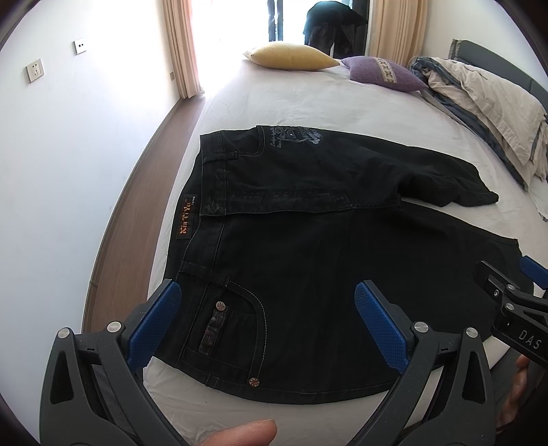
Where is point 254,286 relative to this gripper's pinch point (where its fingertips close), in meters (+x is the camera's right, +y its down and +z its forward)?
(-0.017, 0.045, 0.128)

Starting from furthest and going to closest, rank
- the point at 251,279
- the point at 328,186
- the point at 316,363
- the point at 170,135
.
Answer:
the point at 170,135 → the point at 328,186 → the point at 251,279 → the point at 316,363

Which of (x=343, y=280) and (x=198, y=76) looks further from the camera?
(x=198, y=76)

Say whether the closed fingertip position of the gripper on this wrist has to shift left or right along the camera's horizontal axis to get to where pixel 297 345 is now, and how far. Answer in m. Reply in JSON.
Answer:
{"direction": "right", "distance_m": 0.034}

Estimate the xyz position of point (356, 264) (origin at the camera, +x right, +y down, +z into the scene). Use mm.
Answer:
(120, 56, 273)

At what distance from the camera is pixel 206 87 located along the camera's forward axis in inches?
82.93

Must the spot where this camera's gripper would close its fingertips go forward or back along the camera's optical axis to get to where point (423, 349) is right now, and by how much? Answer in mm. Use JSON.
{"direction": "back", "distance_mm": 79}

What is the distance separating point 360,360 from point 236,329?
0.16 meters

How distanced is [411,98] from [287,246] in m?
1.09

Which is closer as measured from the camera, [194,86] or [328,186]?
[328,186]

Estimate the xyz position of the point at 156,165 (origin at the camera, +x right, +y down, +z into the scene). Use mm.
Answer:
(-870, -443, 1450)

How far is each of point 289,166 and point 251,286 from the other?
227mm

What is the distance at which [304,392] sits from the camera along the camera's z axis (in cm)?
18.5

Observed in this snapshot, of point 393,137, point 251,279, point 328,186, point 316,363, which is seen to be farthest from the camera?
point 393,137

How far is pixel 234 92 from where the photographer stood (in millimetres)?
662

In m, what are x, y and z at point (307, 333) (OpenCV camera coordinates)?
(0.046, 0.130, 0.226)

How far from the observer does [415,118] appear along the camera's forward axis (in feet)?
1.99

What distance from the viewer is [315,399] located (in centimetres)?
17.9

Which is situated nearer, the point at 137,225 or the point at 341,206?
the point at 341,206

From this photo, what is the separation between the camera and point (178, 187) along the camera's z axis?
368mm

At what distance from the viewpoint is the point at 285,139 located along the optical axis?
42.7 cm

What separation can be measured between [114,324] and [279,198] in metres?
0.29

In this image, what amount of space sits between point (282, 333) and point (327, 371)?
0.07 meters

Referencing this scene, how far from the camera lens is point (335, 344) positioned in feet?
0.71

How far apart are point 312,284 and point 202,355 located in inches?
6.42

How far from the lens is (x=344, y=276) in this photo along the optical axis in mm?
264

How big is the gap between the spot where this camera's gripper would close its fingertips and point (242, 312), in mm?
135
